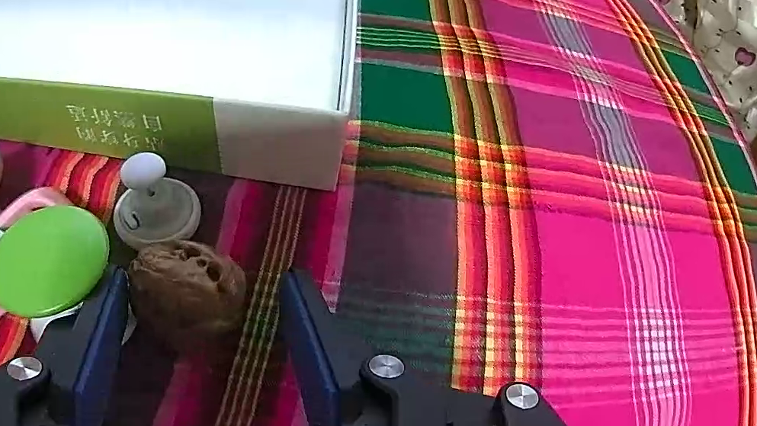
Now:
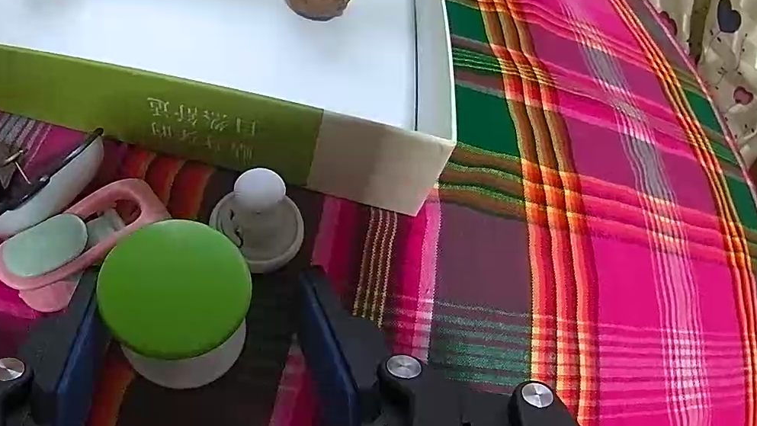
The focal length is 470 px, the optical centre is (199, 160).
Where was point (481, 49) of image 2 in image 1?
[420, 27]
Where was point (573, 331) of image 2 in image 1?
[509, 313]
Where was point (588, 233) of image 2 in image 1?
[532, 208]
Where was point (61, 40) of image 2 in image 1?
[13, 59]
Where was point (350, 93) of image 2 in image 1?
[271, 83]
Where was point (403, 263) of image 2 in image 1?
[310, 245]
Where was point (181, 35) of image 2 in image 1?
[117, 44]
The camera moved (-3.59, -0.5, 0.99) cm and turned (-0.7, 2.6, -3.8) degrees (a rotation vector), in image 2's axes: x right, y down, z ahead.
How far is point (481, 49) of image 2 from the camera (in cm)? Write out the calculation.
In image 1: (420, 27)
Lens distortion: too large to triangulate
Depth ≈ 19.2 cm
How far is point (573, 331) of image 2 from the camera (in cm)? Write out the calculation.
In image 1: (509, 313)
Lens distortion: too large to triangulate
Depth ≈ 10.7 cm
